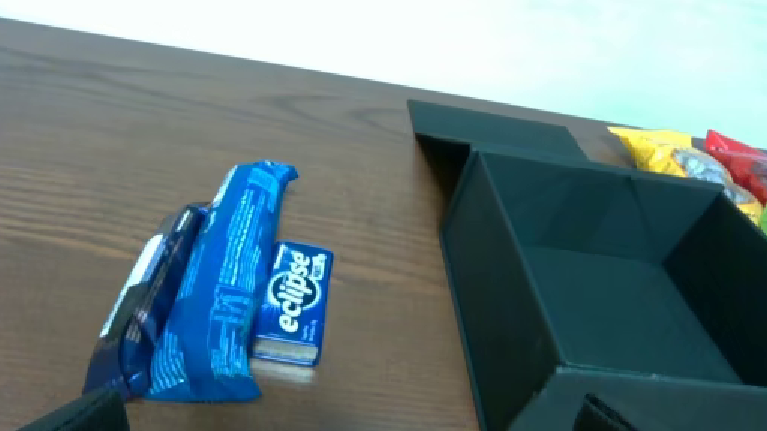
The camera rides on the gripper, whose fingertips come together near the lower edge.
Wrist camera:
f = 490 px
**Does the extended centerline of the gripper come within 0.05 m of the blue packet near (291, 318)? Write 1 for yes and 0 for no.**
0

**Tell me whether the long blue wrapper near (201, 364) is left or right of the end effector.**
left

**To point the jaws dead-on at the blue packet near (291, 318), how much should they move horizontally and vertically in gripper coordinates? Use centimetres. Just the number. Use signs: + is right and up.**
-3.0, -8.5

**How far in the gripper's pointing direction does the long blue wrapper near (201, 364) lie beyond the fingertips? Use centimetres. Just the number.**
11.3

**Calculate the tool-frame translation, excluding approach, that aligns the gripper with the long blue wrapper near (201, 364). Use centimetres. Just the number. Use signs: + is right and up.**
-6.9, -8.2

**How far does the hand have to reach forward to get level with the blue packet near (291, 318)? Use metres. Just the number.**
0.157

